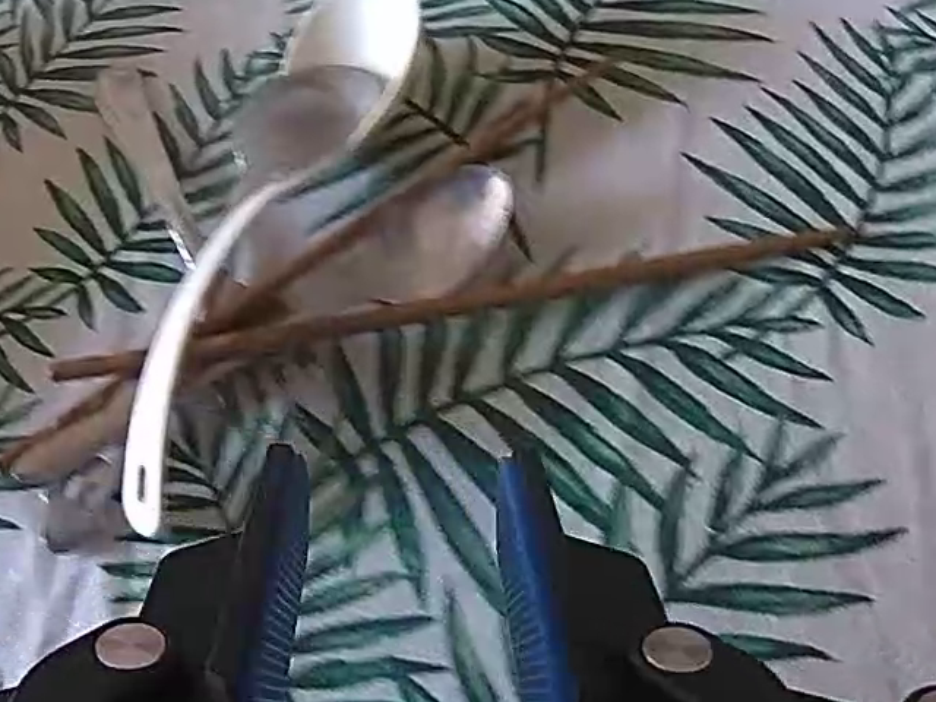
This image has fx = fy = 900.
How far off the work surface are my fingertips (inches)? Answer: 2.5 inches
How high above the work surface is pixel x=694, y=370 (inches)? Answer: 0.0 inches
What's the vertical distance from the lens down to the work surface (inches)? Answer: 7.4 inches
